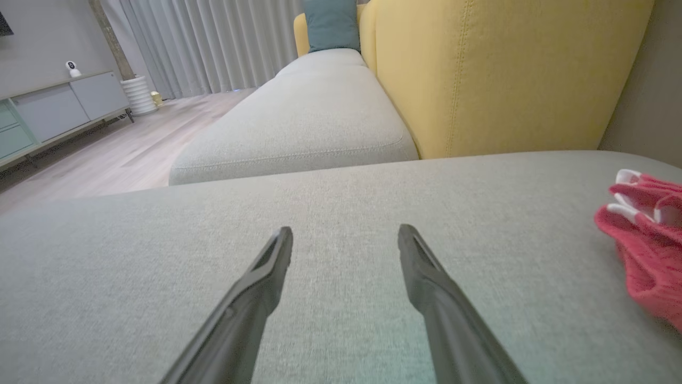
The spot at pixel <242, 350> to the spot at pixel <270, 73>, how far?
1. 383.3 cm
2. 679.0 cm
3. 122.1 cm
4. 216.4 cm
Answer: 1
Does the camera see the spot at pixel <265, 359> at a greater distance than the spot at pixel <68, 34>?
1. No
2. Yes
Answer: 1
what is distance between the spot at pixel <68, 34> and the spot at pixel <275, 324>
1. 624.3 cm
2. 364.8 cm
3. 1068.4 cm
Answer: 2
Of the two, the spot at pixel <630, 74> and the spot at pixel <242, 350>, which one is farther back?
1. the spot at pixel <630, 74>
2. the spot at pixel <242, 350>
Answer: 1
